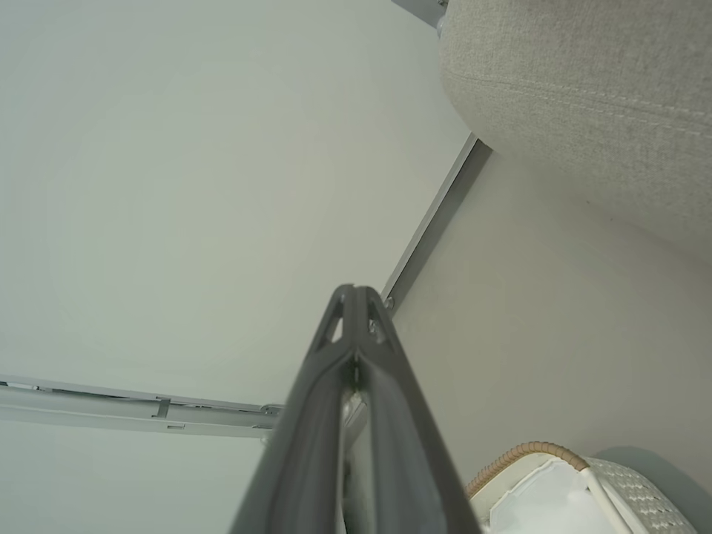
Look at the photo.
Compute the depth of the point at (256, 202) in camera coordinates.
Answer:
roughly 68.2 centimetres
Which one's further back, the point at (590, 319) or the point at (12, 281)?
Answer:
the point at (12, 281)
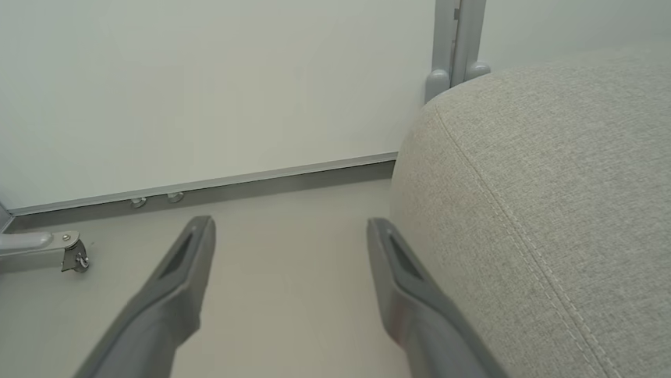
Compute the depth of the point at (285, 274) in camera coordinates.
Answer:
roughly 67.7 centimetres
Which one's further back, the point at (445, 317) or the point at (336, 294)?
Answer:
the point at (336, 294)
